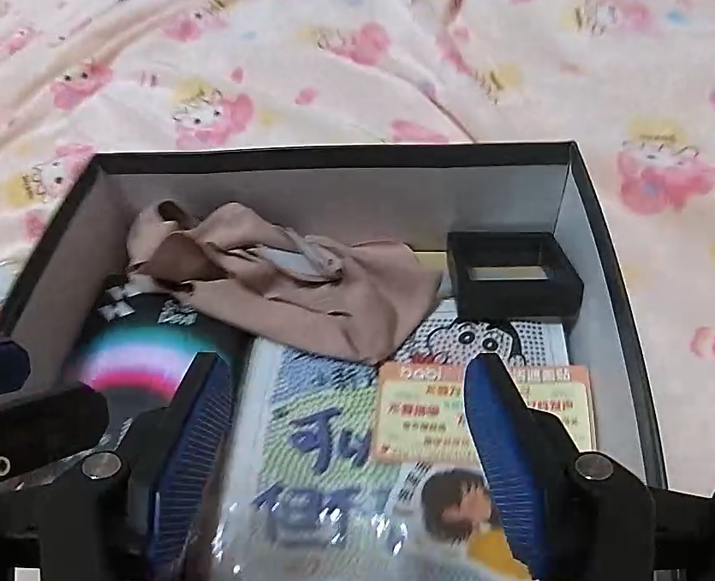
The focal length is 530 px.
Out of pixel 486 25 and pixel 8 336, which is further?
pixel 486 25

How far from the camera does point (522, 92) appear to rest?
40.7 centimetres

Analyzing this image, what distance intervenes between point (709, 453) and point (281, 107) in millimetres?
412

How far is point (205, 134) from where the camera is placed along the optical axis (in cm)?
43.3

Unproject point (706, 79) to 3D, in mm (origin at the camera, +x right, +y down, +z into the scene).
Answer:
(291, -164, 343)

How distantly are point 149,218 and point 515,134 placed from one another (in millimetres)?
274

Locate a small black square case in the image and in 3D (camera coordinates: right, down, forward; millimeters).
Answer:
[512,270], at (90, -10, 298)

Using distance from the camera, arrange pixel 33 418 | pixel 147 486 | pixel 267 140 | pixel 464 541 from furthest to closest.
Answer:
1. pixel 267 140
2. pixel 464 541
3. pixel 33 418
4. pixel 147 486

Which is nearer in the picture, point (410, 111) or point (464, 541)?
point (464, 541)

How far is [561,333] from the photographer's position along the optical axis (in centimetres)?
27.3

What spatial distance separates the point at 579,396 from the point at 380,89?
12.43 inches

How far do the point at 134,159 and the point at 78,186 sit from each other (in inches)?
1.59

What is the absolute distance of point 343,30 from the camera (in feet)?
1.660

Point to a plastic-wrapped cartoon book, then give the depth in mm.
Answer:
(354,497), 233 mm

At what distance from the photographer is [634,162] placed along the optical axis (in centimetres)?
32.9

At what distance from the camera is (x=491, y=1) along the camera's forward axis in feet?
1.619

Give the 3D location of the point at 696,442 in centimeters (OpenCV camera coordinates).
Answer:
(17.2, 8.3, 22.3)

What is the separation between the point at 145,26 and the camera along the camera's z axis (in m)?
0.554

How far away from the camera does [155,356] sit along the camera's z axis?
11.08 inches
